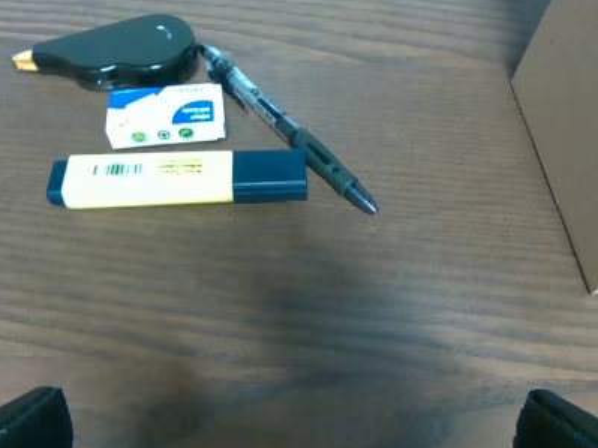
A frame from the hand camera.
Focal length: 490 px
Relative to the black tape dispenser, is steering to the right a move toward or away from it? away from
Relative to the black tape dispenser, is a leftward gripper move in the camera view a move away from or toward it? toward
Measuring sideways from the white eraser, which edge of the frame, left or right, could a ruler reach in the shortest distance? left
